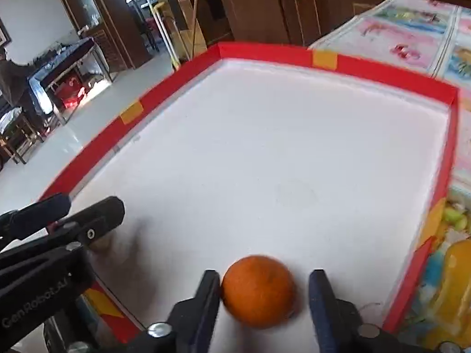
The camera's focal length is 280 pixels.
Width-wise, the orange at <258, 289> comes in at three centimetres.
